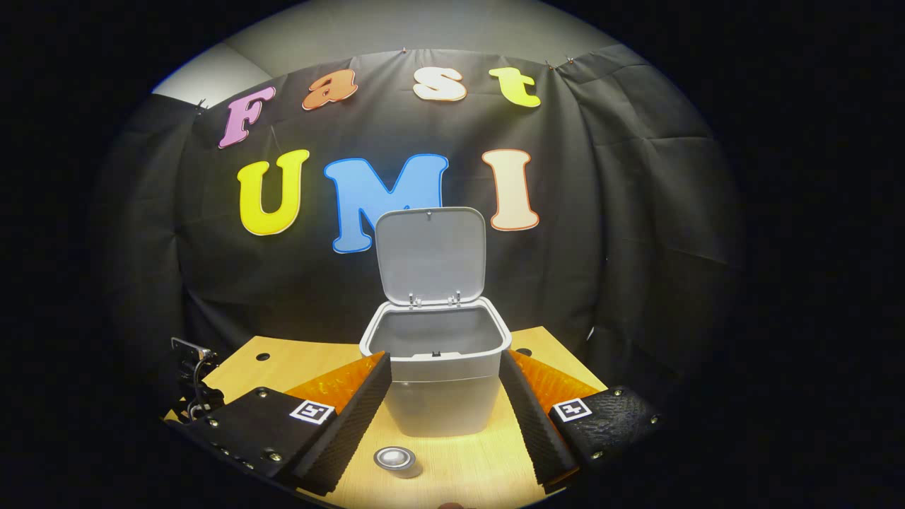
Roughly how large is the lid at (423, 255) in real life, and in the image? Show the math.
True size ~ 19.4 cm
Opposite edges: (378, 259), (484, 252)
Size in the image = sqrt((484 - 378)**2 + (259 - 252)**2) = 106 px
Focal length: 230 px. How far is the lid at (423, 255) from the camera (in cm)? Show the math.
Depth = focal length * true size / size in the image = 230 * 19.4 / 106 = 42.1 cm
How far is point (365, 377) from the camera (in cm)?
10.8
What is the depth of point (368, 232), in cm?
61.9
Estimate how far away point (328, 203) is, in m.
0.58
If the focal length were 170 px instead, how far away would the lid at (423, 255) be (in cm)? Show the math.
Depth = focal length * true size / size in the image = 170 * 19.4 / 106 = 31.1 cm
